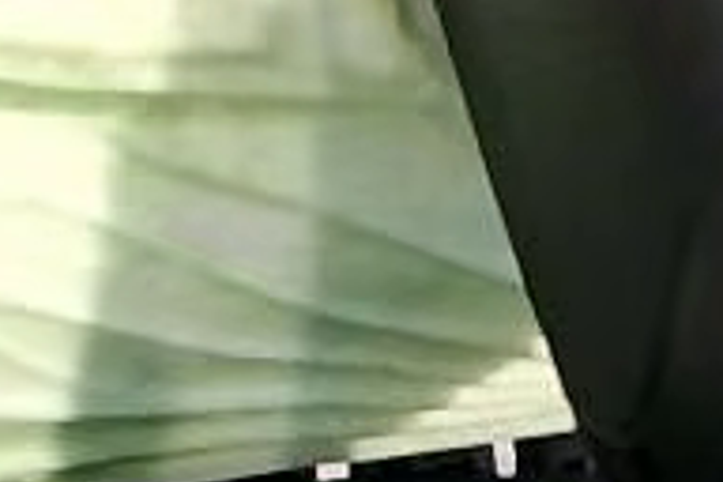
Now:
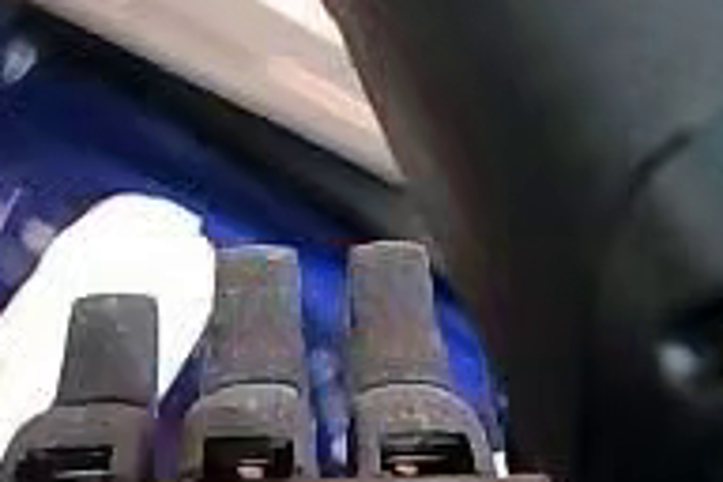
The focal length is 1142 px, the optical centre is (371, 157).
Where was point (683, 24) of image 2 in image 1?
moved
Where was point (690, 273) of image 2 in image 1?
on the gripper
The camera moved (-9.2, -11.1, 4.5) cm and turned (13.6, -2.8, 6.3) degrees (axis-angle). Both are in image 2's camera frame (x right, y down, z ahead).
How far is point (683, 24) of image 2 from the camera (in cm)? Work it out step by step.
Match in image 1: it moved, so can't triangulate
Depth by eye ≈ 5.6 cm
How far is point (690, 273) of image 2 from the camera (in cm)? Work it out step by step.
Match in image 1: it moves with the camera, so can't triangulate
Depth by eye ≈ 5.2 cm
